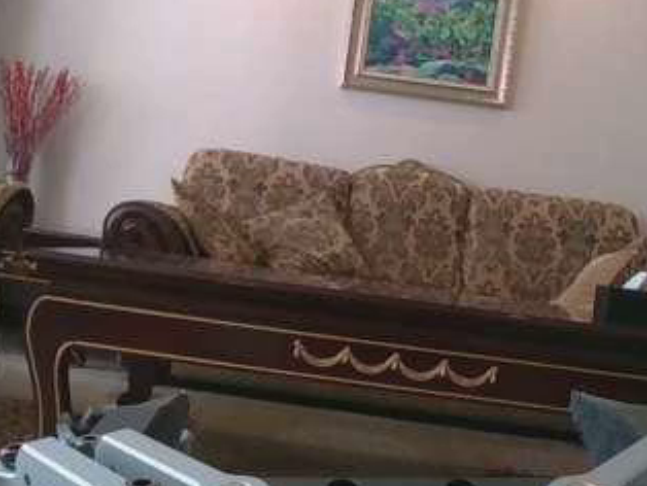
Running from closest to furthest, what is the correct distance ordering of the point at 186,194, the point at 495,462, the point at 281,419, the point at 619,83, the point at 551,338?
1. the point at 551,338
2. the point at 495,462
3. the point at 281,419
4. the point at 186,194
5. the point at 619,83

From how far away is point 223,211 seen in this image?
355.3 cm

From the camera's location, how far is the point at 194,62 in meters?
3.930

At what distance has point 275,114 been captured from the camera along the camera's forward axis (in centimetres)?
391.3

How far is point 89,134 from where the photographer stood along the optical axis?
3.959 metres

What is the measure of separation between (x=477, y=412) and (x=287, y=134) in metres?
1.695

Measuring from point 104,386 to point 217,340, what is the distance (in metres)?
1.191

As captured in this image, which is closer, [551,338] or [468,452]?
[551,338]

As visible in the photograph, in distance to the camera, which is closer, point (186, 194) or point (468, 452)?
point (468, 452)

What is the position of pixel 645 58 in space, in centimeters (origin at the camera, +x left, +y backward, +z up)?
(-155.1, -382.1, 88.9)

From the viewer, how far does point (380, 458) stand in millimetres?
2402

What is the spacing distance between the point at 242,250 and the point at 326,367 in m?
1.453

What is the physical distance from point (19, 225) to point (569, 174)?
248.5 cm

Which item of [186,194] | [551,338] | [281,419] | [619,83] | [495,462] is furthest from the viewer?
[619,83]

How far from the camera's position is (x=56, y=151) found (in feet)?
13.016

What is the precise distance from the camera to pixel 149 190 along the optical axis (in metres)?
3.929

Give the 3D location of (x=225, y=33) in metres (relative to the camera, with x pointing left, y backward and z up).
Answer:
(0.475, -3.921, 1.019)

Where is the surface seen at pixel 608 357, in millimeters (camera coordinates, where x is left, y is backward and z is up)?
(-629, -1769, -252)

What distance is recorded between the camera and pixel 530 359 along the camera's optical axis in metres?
1.781

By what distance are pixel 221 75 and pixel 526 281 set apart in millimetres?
1744

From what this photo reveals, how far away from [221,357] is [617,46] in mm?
2863

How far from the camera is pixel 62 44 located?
3.962 m

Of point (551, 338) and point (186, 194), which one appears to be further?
point (186, 194)
